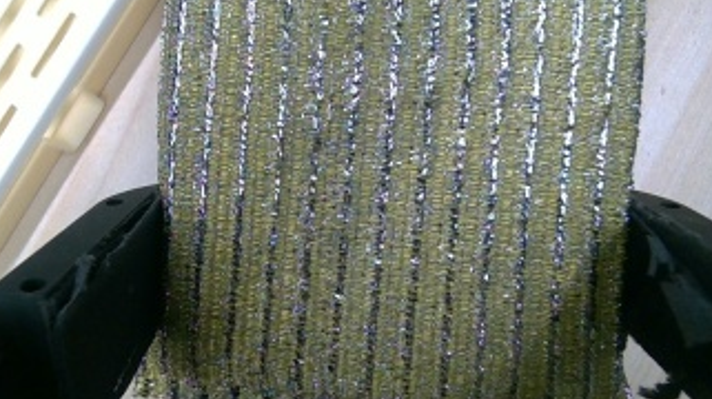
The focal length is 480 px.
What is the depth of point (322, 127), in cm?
7.8
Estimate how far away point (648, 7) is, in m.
0.141
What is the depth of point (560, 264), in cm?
7.7
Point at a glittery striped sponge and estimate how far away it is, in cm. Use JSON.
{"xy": [393, 174], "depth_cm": 7.8}
